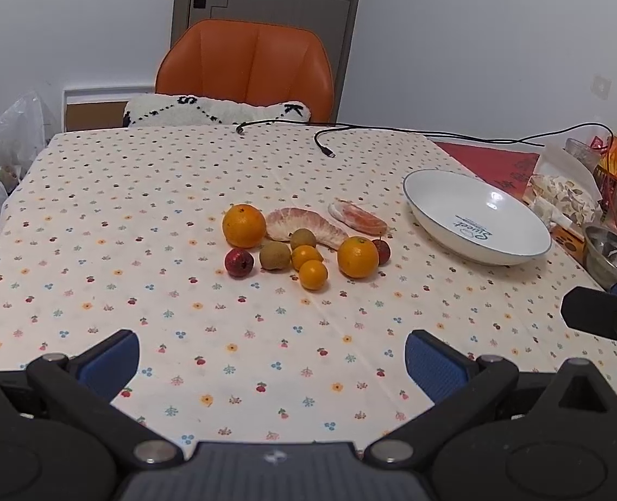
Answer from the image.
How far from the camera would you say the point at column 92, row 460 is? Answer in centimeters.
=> Around 5.2 cm.
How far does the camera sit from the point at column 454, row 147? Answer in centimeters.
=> 81.3 cm.
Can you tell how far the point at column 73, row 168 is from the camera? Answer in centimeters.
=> 45.5 cm from the camera.
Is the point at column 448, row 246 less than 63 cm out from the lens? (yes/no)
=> yes
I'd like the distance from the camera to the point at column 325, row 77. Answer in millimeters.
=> Roughly 975 mm from the viewpoint.
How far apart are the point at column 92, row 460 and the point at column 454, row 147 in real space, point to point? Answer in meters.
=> I get 0.875 m.
